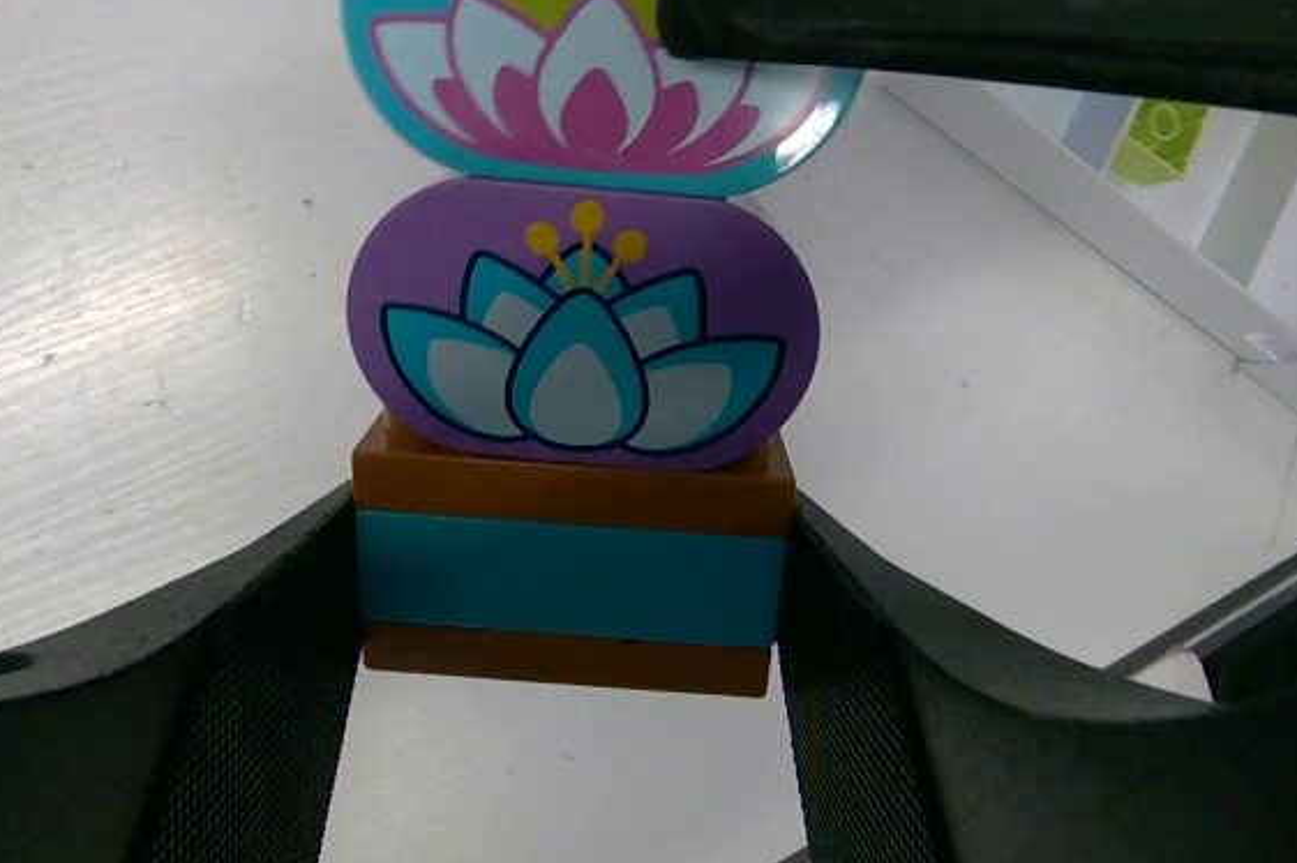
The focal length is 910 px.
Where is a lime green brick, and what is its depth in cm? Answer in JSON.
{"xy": [1159, 139], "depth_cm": 33.6}
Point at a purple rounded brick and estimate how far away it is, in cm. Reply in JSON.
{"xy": [582, 324], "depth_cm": 11.8}
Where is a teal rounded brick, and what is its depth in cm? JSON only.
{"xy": [566, 8], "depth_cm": 10.2}
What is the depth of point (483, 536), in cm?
13.3
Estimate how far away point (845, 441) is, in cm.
33.3
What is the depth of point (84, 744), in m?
0.066
